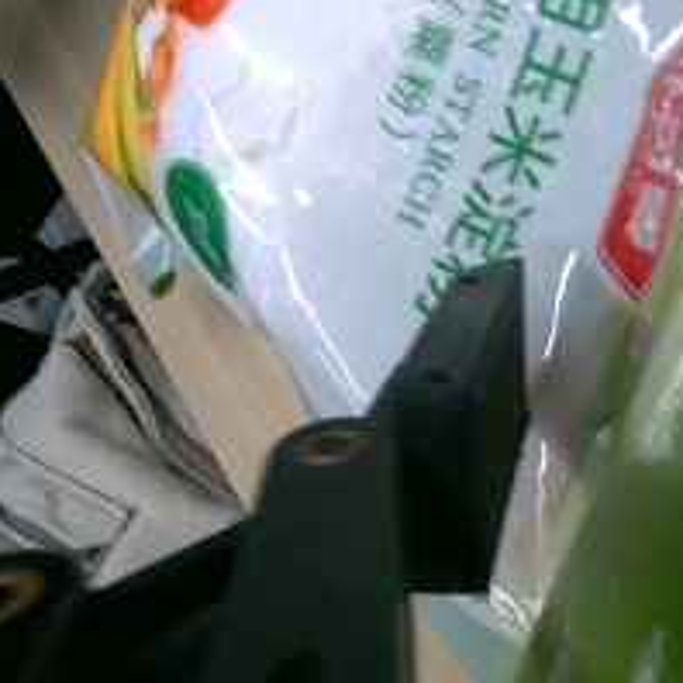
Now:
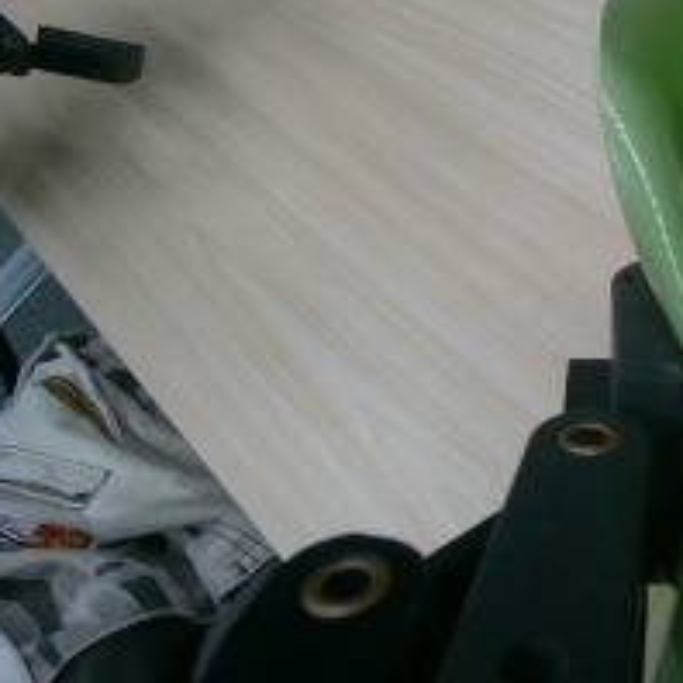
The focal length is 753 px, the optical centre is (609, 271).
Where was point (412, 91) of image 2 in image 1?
out of view
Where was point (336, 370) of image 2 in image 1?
hidden
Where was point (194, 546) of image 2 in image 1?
hidden
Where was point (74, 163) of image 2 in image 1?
[80, 10]
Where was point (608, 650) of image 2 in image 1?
on the gripper
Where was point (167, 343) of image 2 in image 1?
[198, 296]
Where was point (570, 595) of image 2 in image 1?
on the gripper
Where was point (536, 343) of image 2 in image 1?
out of view
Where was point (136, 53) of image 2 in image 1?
out of view
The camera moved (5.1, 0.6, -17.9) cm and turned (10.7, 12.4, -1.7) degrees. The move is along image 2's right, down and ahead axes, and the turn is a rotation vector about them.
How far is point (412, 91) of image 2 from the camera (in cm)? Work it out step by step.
Same point in image 1: out of view, so can't triangulate
Depth: about 36.8 cm
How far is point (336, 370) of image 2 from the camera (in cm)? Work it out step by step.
Same point in image 1: hidden, so can't triangulate
Depth: about 32.5 cm
